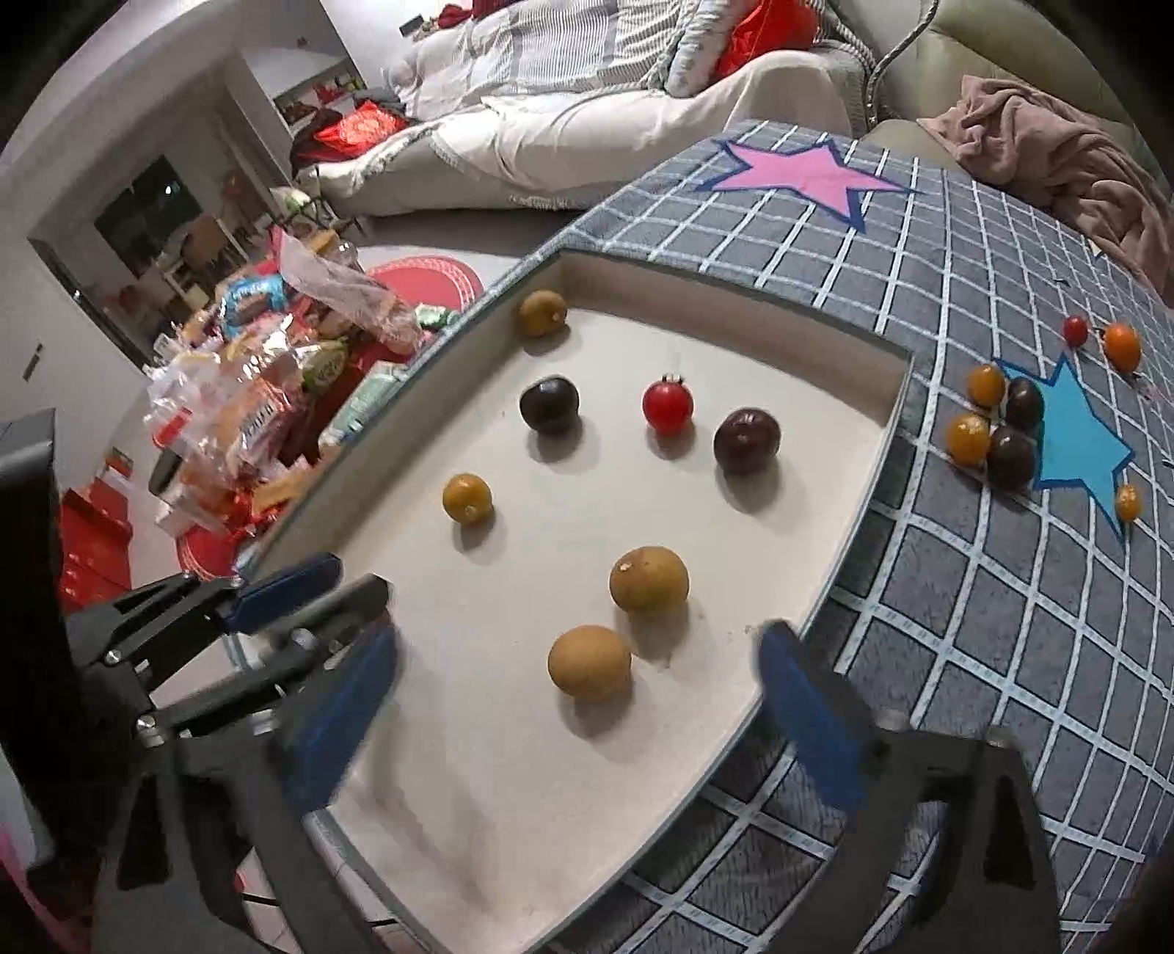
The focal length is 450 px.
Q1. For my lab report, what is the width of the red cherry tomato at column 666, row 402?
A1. 2.2 cm

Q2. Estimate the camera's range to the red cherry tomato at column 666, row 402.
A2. 18.3 cm

